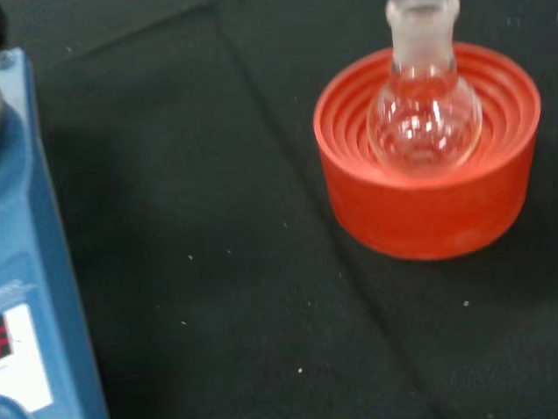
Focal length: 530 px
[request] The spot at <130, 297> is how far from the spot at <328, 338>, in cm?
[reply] 10.0 centimetres
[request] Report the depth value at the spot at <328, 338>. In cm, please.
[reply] 22.4 centimetres
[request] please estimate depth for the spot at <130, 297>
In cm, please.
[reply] 26.0 centimetres
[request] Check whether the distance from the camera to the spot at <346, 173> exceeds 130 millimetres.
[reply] yes
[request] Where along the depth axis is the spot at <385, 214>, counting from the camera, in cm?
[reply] 22.3 centimetres
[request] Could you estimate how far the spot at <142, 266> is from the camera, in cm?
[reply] 27.1 centimetres
